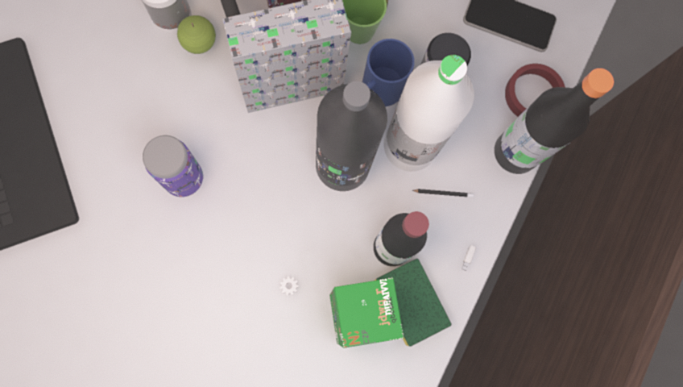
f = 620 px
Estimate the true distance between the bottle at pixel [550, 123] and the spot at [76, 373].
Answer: Around 29.9 inches, point to point.
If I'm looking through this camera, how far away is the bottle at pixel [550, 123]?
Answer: The camera is 32.0 inches from the bottle at pixel [550, 123].
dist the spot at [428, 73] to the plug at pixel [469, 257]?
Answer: The distance is about 13.4 inches.
